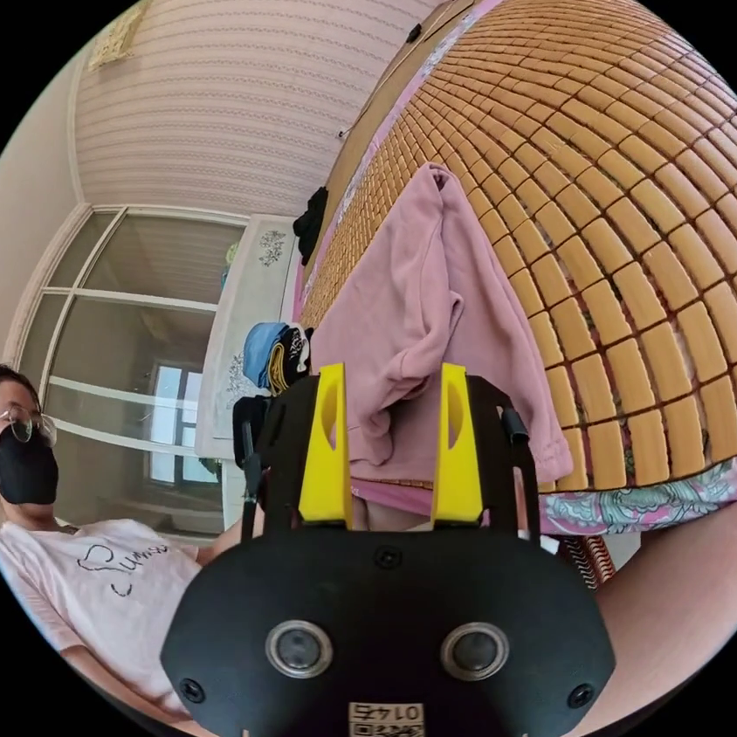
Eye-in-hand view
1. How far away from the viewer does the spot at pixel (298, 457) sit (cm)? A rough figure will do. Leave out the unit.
8
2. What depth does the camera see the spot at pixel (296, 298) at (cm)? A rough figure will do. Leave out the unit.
156
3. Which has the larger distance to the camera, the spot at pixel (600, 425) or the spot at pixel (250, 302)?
spot at pixel (250, 302)
